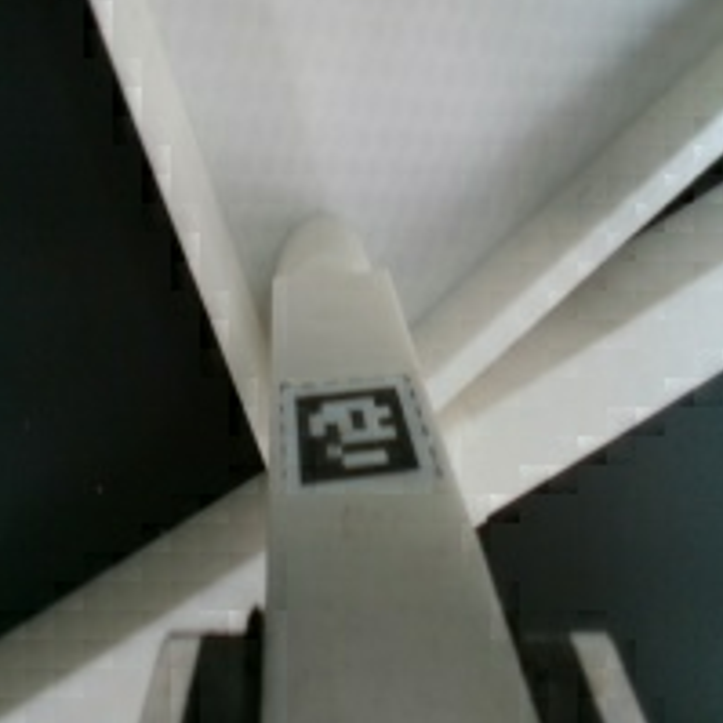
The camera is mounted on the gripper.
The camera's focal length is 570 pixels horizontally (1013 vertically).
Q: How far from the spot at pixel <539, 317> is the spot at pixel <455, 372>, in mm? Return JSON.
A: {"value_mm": 26}
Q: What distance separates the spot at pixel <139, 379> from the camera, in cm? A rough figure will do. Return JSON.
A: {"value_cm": 19}
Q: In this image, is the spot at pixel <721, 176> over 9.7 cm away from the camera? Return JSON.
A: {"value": true}
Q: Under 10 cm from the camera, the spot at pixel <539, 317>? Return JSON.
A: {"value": false}
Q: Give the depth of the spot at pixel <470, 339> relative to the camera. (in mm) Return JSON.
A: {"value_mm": 172}
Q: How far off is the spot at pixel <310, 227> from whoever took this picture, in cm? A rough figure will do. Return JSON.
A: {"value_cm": 18}
